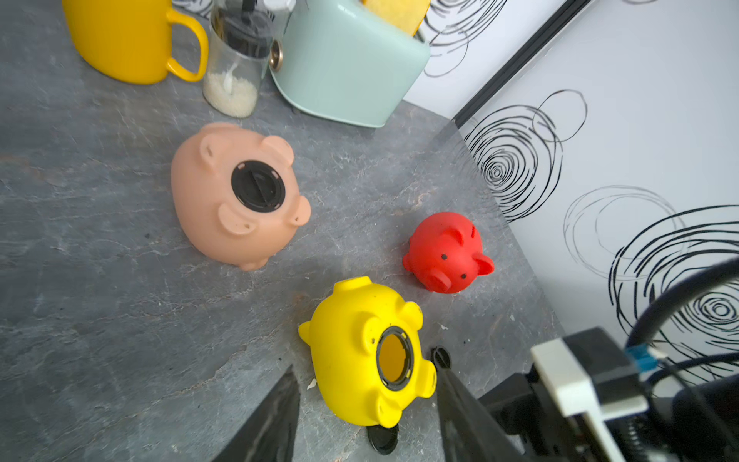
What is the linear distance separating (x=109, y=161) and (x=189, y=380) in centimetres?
20.6

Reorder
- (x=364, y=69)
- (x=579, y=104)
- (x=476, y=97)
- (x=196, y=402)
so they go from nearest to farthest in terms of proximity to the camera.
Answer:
(x=196, y=402) → (x=364, y=69) → (x=579, y=104) → (x=476, y=97)

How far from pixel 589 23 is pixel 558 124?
0.708ft

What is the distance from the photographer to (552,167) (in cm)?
67.6

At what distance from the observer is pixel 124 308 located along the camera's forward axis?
0.207 metres

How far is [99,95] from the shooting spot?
0.267 m

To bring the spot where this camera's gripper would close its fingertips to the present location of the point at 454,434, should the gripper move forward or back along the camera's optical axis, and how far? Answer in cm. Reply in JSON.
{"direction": "back", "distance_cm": 1.8}

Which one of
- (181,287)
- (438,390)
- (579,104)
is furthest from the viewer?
(579,104)

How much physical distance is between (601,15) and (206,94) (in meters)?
0.848

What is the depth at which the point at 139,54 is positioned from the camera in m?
0.265

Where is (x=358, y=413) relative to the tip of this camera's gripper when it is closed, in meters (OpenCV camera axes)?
(-0.006, 0.078, 0.102)

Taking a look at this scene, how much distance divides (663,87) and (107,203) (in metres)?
0.919

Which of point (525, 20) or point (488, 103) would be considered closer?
point (525, 20)

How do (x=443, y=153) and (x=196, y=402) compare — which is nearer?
(x=196, y=402)

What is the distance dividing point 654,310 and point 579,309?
1.962 feet

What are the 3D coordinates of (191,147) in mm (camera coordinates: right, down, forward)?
(-136, -62, 200)

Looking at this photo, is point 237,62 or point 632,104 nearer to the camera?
point 237,62

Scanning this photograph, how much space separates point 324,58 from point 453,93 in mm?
547

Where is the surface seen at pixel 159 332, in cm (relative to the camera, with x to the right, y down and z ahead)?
(-17.0, 7.6, 21.2)

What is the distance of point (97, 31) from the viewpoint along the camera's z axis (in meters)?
0.241

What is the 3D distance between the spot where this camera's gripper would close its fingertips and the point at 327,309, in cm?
13.4

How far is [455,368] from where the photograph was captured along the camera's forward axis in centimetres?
37.3

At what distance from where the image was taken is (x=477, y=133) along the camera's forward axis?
83.1cm

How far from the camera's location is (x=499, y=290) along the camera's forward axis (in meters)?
0.533

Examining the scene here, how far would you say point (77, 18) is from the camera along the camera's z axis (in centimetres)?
23.7

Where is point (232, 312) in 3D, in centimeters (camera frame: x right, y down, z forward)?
(-12.9, 7.0, 24.8)

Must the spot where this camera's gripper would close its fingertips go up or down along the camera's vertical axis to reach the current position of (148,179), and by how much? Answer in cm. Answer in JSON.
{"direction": "up", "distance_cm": 10.1}
